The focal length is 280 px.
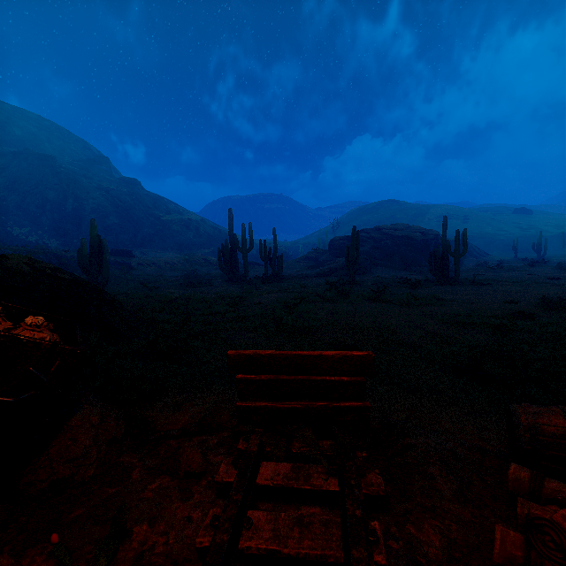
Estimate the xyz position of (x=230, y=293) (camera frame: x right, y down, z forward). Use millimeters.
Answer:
(-2734, 528, 14703)

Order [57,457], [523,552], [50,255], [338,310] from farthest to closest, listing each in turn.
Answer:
[50,255] > [338,310] > [57,457] > [523,552]

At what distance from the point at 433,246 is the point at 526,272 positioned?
8786 millimetres

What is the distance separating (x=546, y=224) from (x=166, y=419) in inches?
3906

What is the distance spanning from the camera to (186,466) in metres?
2.26

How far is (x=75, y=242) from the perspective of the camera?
126 ft

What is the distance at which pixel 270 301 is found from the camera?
12.6m

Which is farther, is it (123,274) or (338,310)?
(123,274)

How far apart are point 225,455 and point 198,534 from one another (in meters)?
0.91

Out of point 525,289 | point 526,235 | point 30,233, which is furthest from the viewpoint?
point 526,235

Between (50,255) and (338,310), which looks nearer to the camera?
(338,310)

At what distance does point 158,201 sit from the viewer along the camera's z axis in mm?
58562

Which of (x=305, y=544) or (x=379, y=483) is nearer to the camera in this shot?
(x=305, y=544)

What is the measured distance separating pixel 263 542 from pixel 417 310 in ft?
30.5

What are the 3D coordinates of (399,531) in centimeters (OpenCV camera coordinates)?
(72, 154, 176)

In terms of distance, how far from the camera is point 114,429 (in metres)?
2.61

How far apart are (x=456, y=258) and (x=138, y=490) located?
17.7 meters

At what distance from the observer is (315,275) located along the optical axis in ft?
74.4

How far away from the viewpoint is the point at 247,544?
5.12 ft

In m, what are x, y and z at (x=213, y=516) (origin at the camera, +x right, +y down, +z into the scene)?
(-0.41, 1.39, 1.69)

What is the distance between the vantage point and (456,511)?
6.23ft

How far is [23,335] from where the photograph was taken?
206 cm

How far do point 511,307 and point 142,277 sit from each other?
26045mm
